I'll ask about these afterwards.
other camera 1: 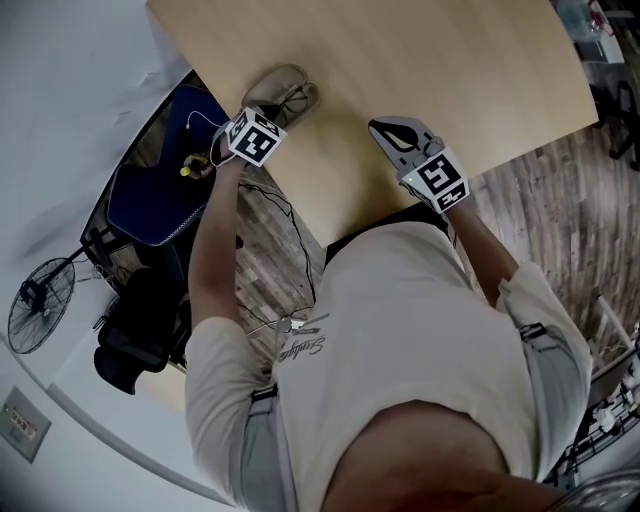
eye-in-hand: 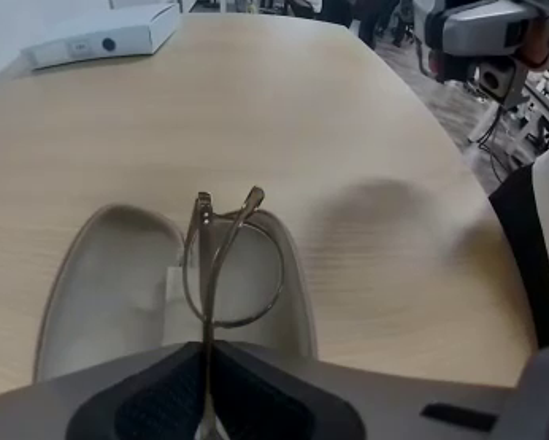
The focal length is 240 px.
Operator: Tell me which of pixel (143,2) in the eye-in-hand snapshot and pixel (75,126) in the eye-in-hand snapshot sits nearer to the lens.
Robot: Pixel (75,126) in the eye-in-hand snapshot.
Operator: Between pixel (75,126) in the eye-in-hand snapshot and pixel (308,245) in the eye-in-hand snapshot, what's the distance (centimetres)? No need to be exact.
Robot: 33 centimetres.
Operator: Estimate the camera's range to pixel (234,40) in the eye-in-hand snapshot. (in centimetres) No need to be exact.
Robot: 46 centimetres.
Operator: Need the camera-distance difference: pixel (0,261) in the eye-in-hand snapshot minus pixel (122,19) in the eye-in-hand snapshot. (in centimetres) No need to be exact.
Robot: -20 centimetres.
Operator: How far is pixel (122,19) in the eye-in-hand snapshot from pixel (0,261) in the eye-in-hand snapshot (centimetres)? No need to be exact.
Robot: 50 centimetres.
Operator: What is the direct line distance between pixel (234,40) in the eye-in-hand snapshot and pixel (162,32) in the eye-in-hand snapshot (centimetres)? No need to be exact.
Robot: 16 centimetres.
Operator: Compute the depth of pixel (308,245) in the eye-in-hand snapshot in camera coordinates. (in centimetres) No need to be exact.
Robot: 21 centimetres.
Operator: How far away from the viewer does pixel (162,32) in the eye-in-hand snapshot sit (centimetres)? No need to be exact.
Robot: 38 centimetres.
